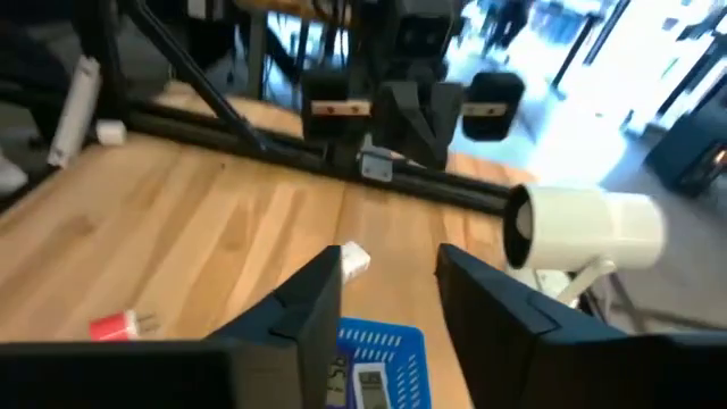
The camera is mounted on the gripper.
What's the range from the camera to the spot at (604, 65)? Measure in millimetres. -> I'd estimate 3885 mm.
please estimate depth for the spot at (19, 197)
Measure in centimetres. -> That's 43.8 cm.
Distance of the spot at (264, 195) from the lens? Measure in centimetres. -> The camera is 53.4 cm from the spot at (264, 195).
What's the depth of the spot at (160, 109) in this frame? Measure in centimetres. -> Close to 60.6 cm.
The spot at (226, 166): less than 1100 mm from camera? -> yes
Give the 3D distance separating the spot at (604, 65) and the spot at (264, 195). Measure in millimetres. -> Best guess: 4538 mm.
